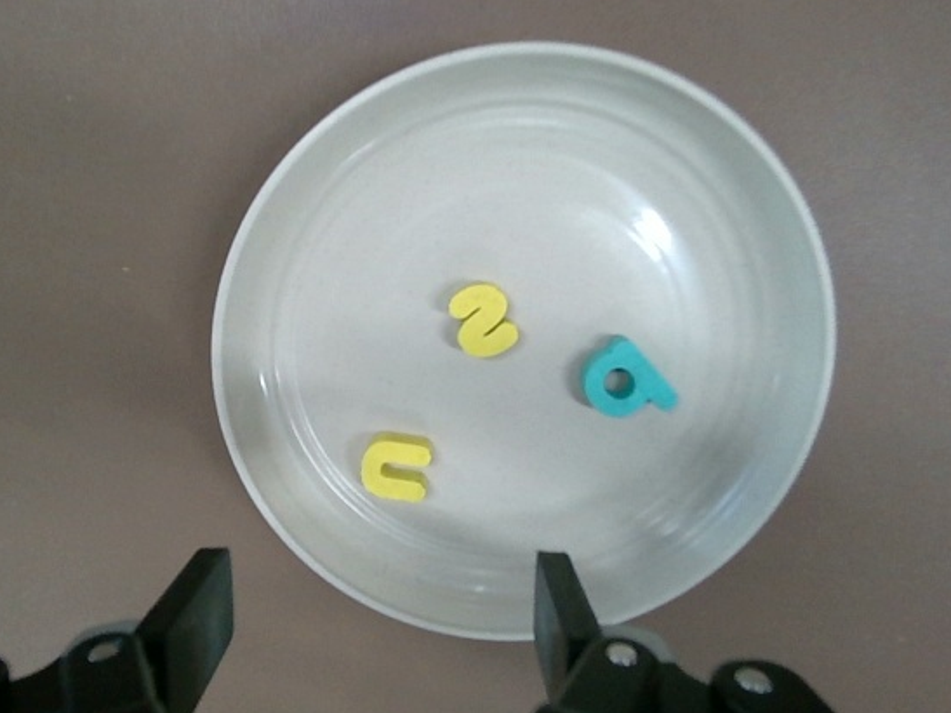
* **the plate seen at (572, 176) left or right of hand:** right
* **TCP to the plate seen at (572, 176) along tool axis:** 0.066 m
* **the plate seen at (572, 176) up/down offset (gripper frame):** up 0.104 m
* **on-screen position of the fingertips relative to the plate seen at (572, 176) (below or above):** below
